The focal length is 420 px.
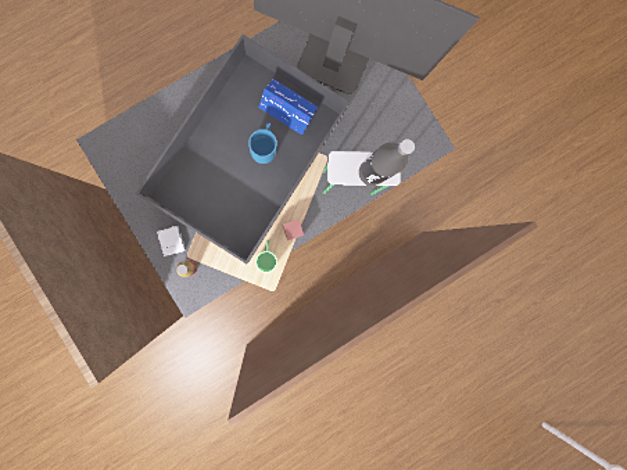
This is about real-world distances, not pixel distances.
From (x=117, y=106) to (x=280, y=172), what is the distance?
1.27 meters

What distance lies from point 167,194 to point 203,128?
254 millimetres

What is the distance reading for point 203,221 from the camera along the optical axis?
1361 mm

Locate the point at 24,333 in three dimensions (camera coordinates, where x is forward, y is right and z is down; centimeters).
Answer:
(204.4, -147.3, 50.0)

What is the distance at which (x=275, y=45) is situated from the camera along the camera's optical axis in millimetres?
1406

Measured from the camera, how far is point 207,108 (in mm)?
1355

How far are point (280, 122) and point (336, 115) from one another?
0.19 meters

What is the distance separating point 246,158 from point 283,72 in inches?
12.16

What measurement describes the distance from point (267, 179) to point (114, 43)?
56.59 inches

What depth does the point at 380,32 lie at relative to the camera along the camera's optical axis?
3.775 ft

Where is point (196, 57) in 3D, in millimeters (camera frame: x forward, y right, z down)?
(2170, -632, -955)

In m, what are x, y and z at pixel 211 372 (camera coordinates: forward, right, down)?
(2.137, -0.529, 0.704)

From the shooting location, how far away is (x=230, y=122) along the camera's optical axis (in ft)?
4.53

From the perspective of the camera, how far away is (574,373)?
91.93 inches

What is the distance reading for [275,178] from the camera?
139.0 centimetres

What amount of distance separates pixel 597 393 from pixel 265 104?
231.2 centimetres

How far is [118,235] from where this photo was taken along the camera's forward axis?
1738 millimetres

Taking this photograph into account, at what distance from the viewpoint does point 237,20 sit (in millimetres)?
2199
